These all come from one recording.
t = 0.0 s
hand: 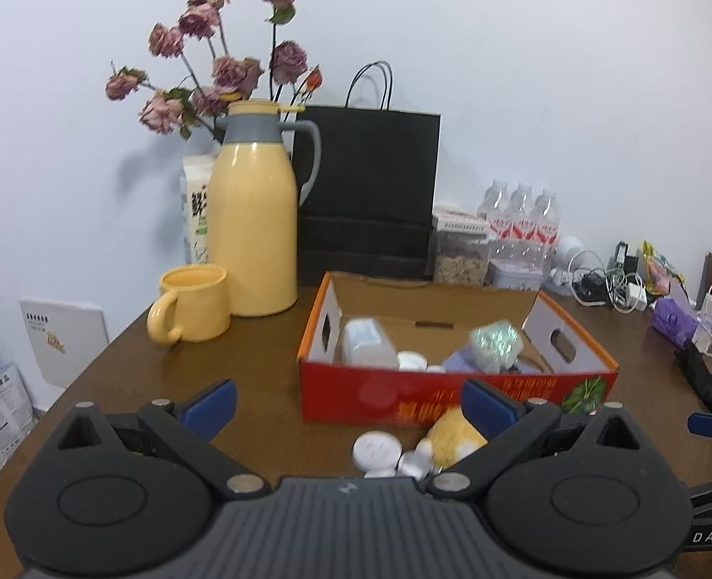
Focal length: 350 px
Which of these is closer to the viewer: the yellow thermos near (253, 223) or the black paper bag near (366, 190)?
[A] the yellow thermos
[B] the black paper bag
[A] the yellow thermos

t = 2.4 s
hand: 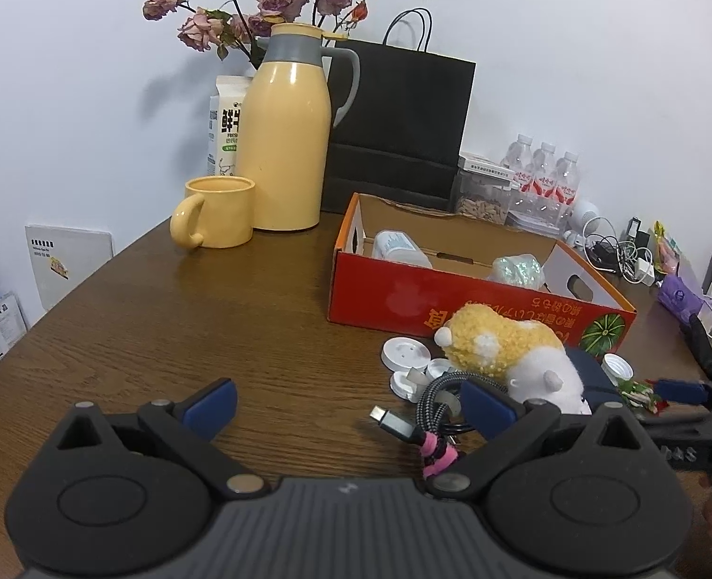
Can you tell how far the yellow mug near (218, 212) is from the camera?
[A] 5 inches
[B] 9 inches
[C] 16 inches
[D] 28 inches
[C] 16 inches

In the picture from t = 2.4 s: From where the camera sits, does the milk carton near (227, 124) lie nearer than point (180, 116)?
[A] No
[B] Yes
[B] Yes

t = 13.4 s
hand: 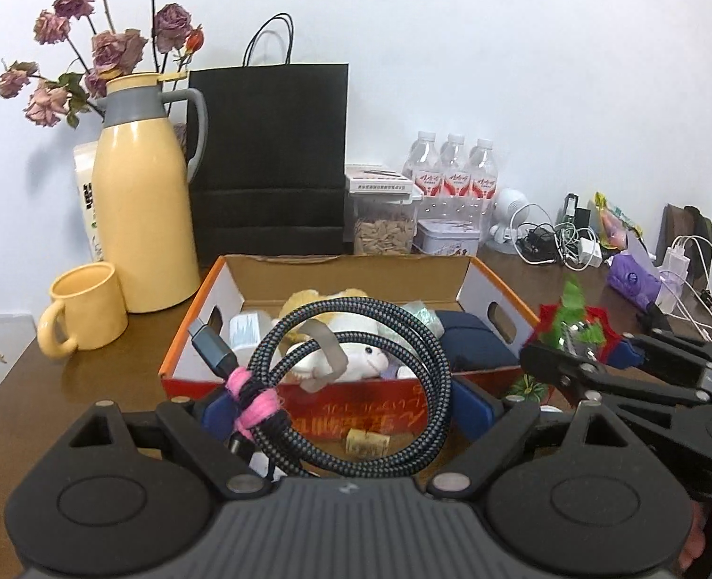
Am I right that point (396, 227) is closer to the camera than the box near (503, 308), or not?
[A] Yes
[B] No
[B] No

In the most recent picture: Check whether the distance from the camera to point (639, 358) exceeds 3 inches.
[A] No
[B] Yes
[B] Yes

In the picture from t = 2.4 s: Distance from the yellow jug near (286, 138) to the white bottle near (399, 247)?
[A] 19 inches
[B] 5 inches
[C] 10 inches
[C] 10 inches

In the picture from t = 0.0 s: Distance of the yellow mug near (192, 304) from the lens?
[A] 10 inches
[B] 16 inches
[B] 16 inches

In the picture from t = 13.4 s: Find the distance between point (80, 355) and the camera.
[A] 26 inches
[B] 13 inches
[B] 13 inches

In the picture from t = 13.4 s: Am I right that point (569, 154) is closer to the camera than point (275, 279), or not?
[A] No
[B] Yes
[A] No

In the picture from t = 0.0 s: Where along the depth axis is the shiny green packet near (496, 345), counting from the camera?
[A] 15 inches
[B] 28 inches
[A] 15 inches

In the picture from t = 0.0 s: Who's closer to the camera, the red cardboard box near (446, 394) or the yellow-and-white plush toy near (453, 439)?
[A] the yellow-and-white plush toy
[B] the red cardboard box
[A] the yellow-and-white plush toy

